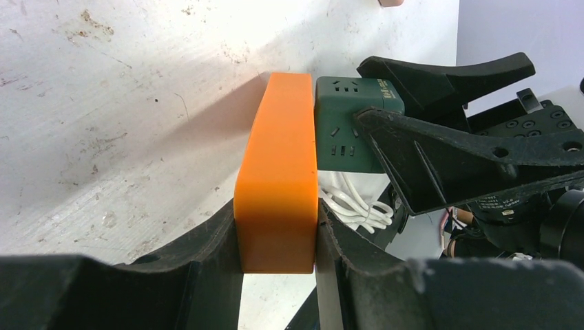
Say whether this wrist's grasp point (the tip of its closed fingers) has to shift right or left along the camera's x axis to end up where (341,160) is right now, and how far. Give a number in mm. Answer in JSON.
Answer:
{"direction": "right", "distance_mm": 41}

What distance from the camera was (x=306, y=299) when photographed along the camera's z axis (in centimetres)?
37.5

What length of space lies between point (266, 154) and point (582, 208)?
0.24 m

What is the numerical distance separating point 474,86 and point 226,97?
7.36 inches

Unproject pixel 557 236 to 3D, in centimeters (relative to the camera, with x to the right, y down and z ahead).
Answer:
(19.5, 4.9, 21.4)

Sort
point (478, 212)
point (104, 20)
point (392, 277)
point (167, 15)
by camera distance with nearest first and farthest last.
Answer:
1. point (392, 277)
2. point (104, 20)
3. point (167, 15)
4. point (478, 212)

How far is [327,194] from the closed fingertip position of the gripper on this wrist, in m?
0.21

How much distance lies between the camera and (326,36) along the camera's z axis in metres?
0.28

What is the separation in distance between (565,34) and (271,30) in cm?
60.6

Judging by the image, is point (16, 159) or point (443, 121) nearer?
point (16, 159)

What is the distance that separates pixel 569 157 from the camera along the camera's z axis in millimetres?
153

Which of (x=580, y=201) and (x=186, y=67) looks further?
(x=580, y=201)

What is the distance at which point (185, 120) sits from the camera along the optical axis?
7.81 inches

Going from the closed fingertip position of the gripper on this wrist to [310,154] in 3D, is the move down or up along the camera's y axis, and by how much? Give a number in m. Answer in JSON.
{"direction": "up", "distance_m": 0.023}

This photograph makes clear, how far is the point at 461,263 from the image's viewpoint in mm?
34

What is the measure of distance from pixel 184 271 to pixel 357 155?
0.536 feet

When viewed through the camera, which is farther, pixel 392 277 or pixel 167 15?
pixel 167 15

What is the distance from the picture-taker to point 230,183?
24.0cm

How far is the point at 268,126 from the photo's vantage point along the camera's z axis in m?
0.15

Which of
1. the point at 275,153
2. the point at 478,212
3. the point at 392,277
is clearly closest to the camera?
the point at 392,277

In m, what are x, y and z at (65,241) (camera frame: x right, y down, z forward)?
(-0.124, 0.040, 0.162)

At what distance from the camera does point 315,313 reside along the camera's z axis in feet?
1.31

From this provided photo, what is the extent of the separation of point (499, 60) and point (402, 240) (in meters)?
0.47

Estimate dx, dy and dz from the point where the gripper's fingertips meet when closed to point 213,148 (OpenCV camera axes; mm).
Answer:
(-52, -32, 71)

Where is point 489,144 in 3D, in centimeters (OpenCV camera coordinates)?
(11.4, -1.4, 17.0)

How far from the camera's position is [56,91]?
0.14m

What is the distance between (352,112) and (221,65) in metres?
0.10
